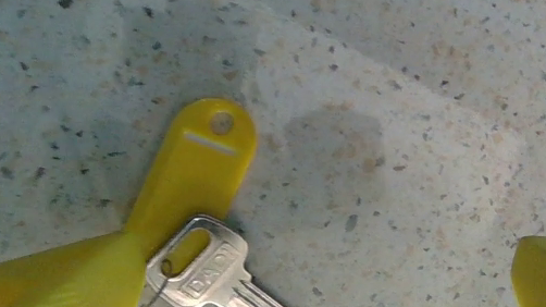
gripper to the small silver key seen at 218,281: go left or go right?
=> The small silver key seen at 218,281? left.
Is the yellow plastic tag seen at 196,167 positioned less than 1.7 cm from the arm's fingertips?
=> no
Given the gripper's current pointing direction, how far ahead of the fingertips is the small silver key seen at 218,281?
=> 1.1 cm more.
